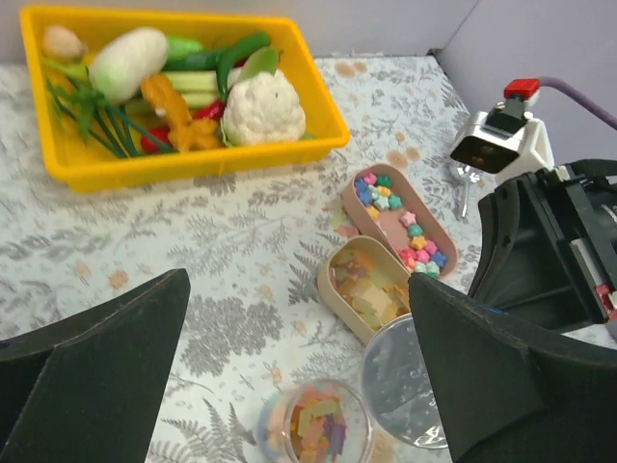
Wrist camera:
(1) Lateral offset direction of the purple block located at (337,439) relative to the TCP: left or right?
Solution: right
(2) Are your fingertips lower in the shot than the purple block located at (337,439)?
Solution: no
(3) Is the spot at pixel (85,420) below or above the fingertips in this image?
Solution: below
